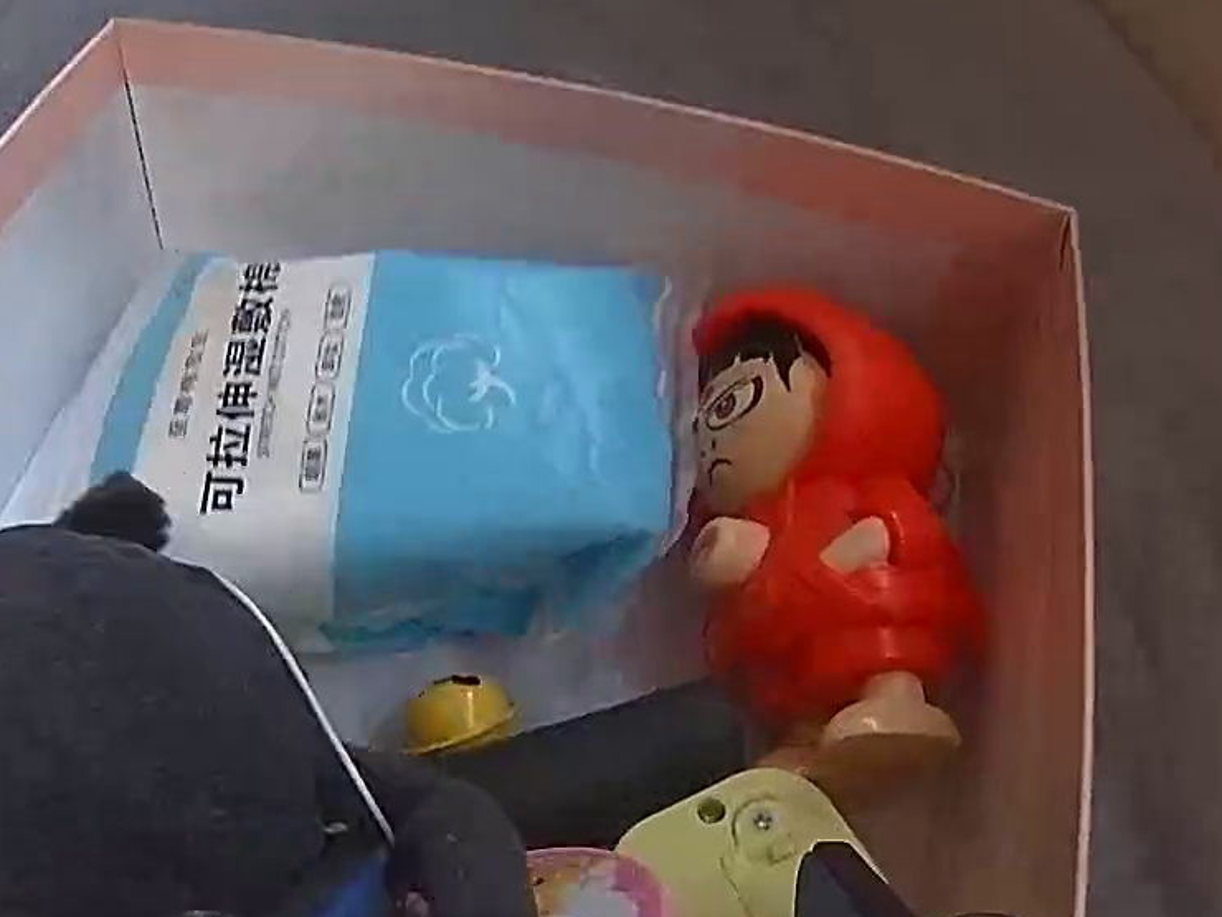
Splitting the image down the middle and listing items per half, on which half's list, left or right, does the red-hooded figurine not appear?

Left.

If the camera rolled a full turn around its lens axis, which side of the image would the red-hooded figurine be on, left or right?

Right.

